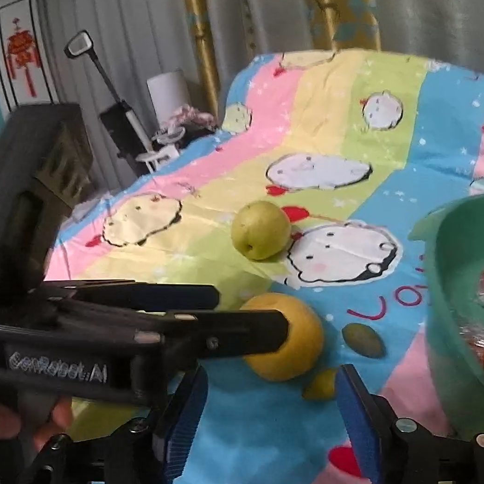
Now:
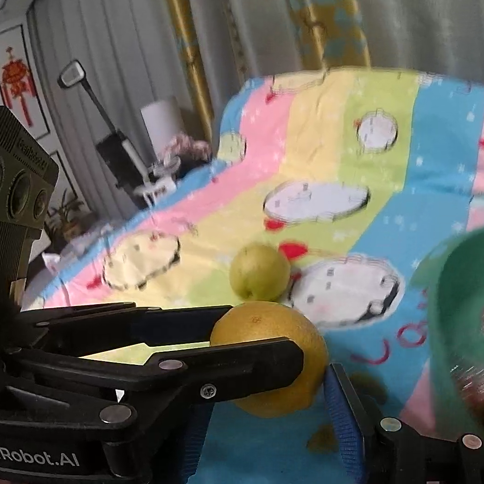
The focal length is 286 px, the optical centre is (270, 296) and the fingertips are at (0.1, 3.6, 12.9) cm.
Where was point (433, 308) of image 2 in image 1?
[430, 273]
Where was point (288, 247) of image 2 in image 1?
[289, 210]
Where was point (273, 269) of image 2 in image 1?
[275, 224]
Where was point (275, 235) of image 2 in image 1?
[277, 199]
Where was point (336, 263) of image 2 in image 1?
[335, 227]
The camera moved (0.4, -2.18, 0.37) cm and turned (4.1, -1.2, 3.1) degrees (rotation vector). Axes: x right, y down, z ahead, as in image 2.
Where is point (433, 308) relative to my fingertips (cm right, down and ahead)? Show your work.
In image 1: (430, 273)
Lens distortion: too large to triangulate
Estimated depth ≈ 12.3 cm
Right of the camera ≈ 7.9 cm
Down from the camera ≈ 0.6 cm
From the fingertips = (right, down, depth) − fingertips = (7.9, 0.6, 12.3) − (0.1, 3.6, 12.9) = (7.8, -3.0, -0.6) cm
Is that point where the fingertips would close? no
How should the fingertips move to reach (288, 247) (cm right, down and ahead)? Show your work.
In image 1: (289, 210)
Lens distortion: too large to triangulate
Estimated depth ≈ 33.4 cm
Right of the camera = (x − centre x) × depth / focal length = (288 − 270) × 33.4 / 286 = 2.1 cm
Down from the camera = (y − centre y) × depth / focal length = (247 − 296) × 33.4 / 286 = -5.7 cm
From the fingertips = (right, down, depth) − fingertips = (2.1, -5.7, 33.4) − (0.1, 3.6, 12.9) = (2.0, -9.3, 20.5) cm
Is that point where the fingertips would close? no
